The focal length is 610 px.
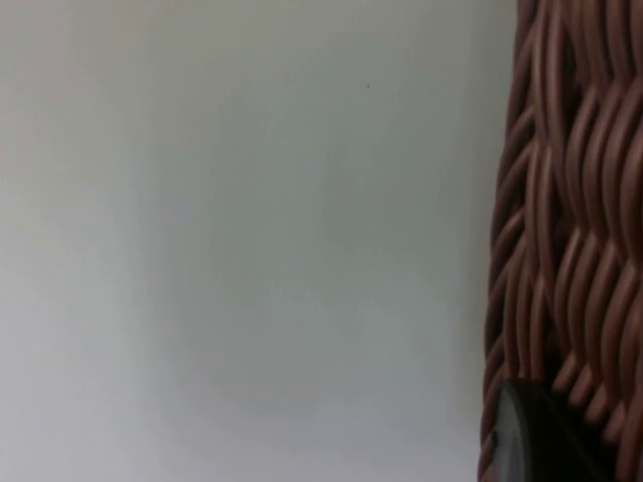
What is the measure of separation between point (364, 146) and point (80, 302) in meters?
0.129

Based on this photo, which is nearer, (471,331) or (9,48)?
(9,48)

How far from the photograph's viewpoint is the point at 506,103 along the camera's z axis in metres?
0.274

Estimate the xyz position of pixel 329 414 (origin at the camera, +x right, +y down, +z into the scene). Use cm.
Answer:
(0.2, 7.3, 27.6)

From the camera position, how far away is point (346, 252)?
265 mm

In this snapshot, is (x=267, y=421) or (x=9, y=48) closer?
(x=9, y=48)

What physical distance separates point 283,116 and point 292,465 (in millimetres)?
152

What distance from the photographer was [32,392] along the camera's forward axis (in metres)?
0.239

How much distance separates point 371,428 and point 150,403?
0.099m

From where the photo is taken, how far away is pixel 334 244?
10.35 inches

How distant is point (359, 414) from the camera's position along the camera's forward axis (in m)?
0.281

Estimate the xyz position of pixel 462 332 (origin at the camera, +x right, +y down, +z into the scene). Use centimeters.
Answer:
(6.4, 3.8, 28.9)

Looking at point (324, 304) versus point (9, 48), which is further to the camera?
point (324, 304)

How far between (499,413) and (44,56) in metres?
0.198

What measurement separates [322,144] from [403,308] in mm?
83

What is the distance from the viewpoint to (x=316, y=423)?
0.904 feet

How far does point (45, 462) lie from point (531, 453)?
0.216 m

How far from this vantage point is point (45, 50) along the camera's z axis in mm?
220

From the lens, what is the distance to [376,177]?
26.3cm

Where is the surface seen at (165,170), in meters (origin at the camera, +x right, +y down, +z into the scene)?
(-0.062, -0.032, 0.238)

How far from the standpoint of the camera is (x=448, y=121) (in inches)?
10.54
